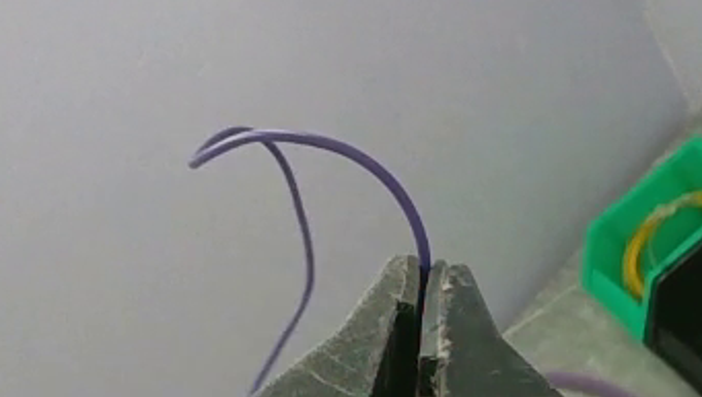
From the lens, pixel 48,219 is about 76 centimeters away.
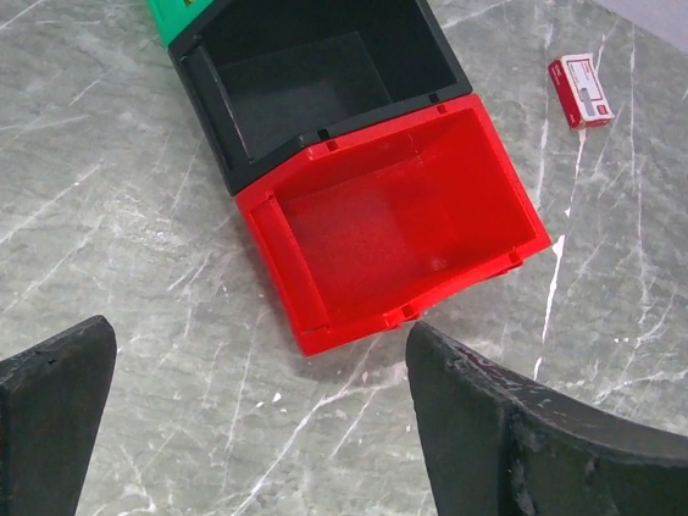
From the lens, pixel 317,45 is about 44 centimeters away.
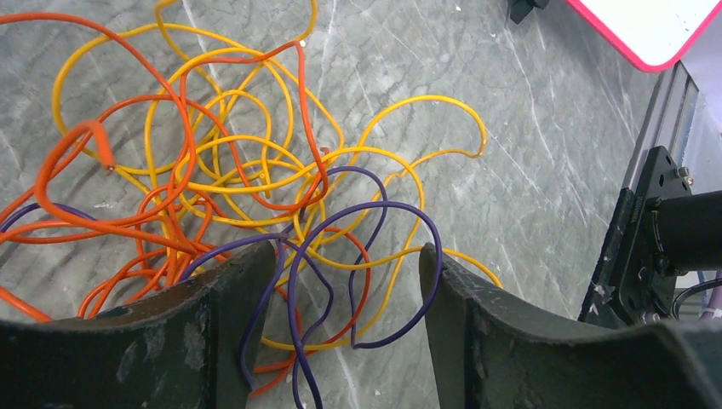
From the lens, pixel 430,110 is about 22 centimeters away.
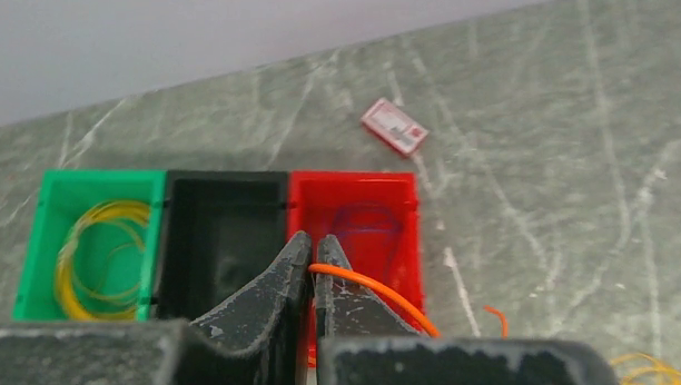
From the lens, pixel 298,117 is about 57 centimeters away.
